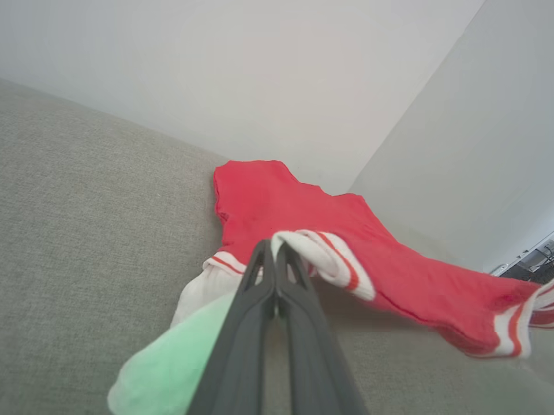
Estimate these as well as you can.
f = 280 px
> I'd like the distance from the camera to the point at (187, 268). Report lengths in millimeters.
237
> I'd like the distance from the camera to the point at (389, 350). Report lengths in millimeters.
284
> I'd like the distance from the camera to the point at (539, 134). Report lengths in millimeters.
828
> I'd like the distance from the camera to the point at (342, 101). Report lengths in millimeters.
630
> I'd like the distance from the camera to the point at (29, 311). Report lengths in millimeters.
166
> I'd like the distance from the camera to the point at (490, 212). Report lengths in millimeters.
1025
